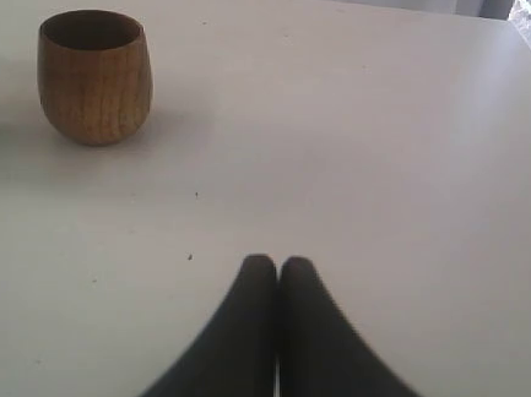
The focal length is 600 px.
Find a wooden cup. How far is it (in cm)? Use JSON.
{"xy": [95, 65], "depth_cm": 41.2}
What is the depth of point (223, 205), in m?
0.41
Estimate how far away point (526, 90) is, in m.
0.62
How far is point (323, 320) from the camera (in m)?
0.09
